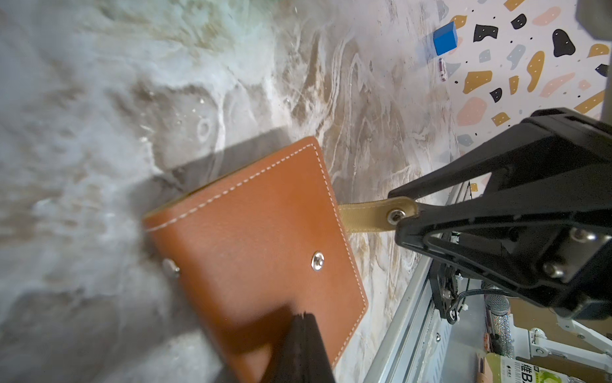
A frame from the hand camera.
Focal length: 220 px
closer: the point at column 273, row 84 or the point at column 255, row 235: point at column 255, row 235
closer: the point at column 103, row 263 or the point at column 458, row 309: point at column 103, row 263
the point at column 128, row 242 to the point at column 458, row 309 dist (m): 0.420
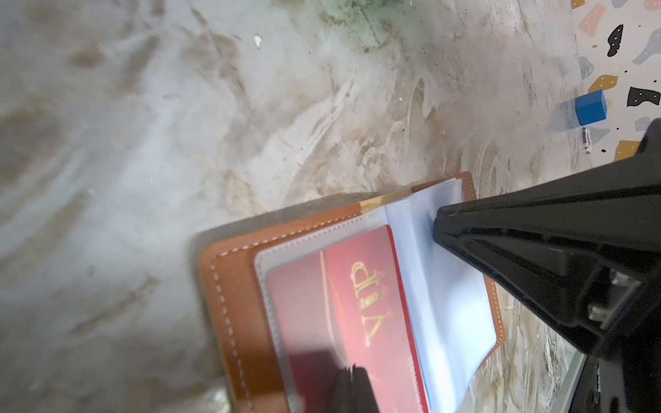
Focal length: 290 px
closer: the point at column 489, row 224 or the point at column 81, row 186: point at column 81, row 186
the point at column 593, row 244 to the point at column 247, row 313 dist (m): 0.113
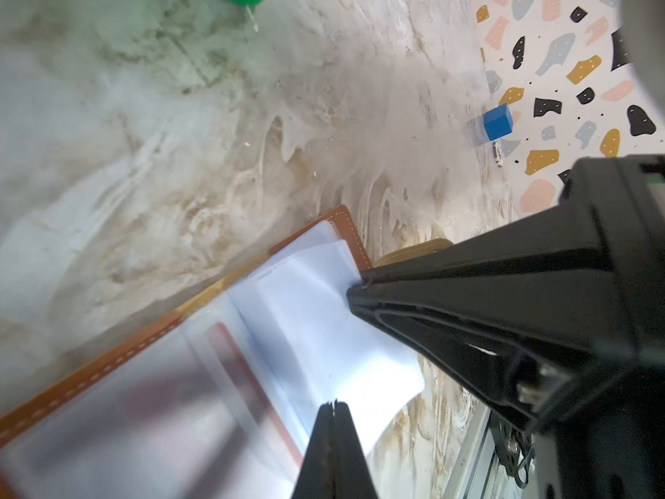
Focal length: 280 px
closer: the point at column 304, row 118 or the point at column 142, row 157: point at column 142, row 157
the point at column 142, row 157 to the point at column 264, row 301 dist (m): 0.064
